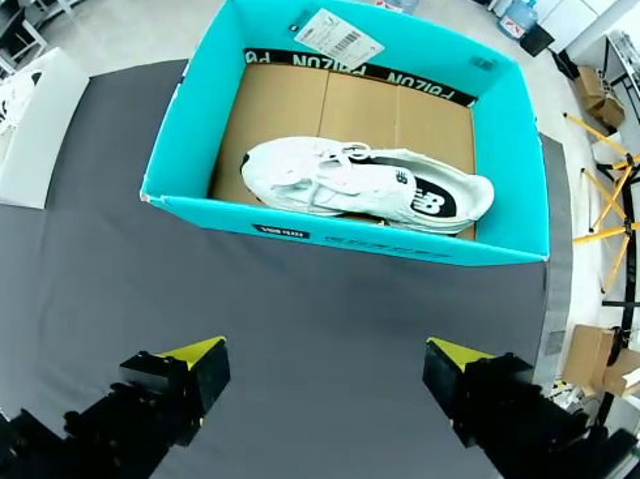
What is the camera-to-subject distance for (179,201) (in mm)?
201

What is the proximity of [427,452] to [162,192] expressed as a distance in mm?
526

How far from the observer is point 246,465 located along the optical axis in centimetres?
31.0

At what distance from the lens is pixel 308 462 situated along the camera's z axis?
31.8cm

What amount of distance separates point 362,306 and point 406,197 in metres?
0.159

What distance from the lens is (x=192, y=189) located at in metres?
0.297

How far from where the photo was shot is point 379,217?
304mm

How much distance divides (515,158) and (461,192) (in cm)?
9.4

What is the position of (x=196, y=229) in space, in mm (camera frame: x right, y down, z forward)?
(-170, -15, 351)

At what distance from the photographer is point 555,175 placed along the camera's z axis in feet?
1.334

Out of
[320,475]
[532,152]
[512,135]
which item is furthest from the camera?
[320,475]

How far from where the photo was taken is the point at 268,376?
13.13 inches

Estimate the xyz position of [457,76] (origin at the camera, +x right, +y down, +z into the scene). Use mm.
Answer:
(208, -252, 328)

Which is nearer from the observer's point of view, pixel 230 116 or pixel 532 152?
pixel 532 152

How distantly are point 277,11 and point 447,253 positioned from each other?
36.7 cm

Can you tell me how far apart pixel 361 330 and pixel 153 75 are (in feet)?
1.870

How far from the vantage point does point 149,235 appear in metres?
0.345

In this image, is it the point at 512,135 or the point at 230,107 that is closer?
the point at 512,135

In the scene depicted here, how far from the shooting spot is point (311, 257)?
0.356m

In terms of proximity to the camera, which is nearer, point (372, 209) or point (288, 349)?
point (372, 209)

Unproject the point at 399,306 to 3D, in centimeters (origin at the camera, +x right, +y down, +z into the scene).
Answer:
(10.7, 9.1, 35.6)

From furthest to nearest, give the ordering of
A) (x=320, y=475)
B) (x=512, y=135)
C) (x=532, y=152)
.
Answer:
1. (x=320, y=475)
2. (x=512, y=135)
3. (x=532, y=152)

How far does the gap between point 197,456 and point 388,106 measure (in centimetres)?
64.0
